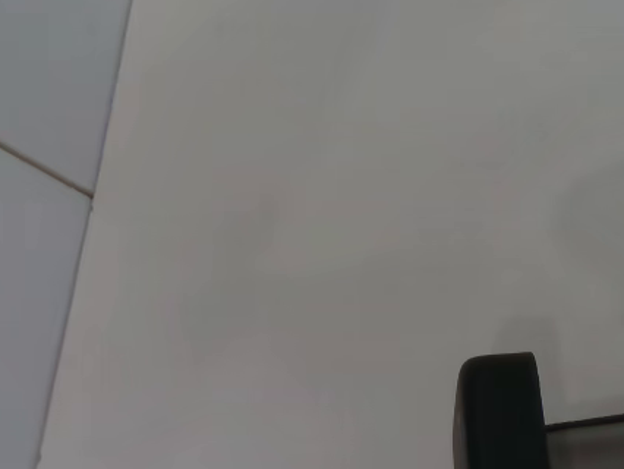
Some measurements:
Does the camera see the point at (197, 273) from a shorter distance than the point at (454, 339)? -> No
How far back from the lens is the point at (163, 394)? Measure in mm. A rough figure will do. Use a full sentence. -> Along the camera's viewing axis, the point at (163, 394) is 388 millimeters out.
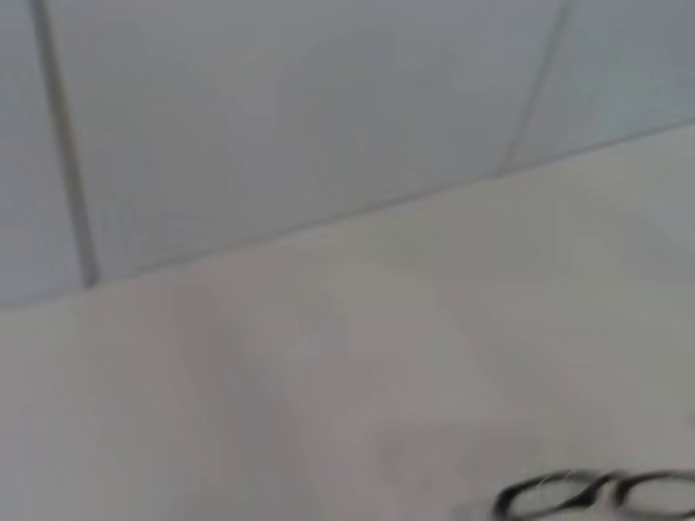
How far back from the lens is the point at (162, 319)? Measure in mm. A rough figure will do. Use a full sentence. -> Along the camera's viewing axis, the point at (162, 319) is 450 millimeters out.
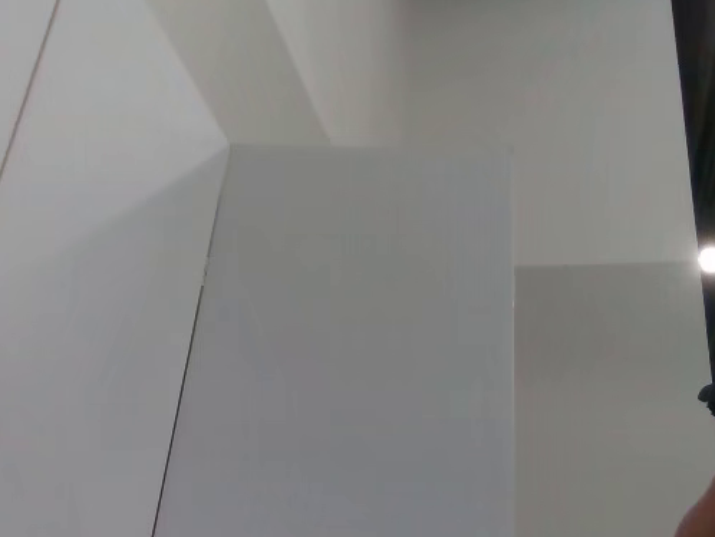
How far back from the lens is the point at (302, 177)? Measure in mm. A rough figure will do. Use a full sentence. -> Along the camera's viewing axis, the point at (302, 177) is 1185 millimeters out.
